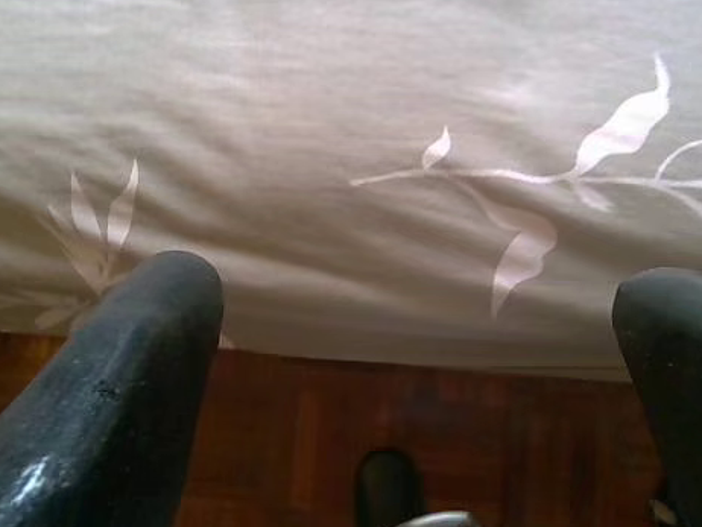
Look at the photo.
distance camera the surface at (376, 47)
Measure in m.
roughly 0.272 meters

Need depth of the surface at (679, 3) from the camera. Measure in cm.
roughly 26.7 centimeters

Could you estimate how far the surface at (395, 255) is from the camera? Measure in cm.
roughly 27.6 centimeters

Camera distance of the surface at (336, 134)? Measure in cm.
roughly 26.8 centimeters

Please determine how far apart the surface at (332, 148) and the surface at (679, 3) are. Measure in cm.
roughly 17.1 centimeters

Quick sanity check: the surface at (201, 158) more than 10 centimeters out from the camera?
yes

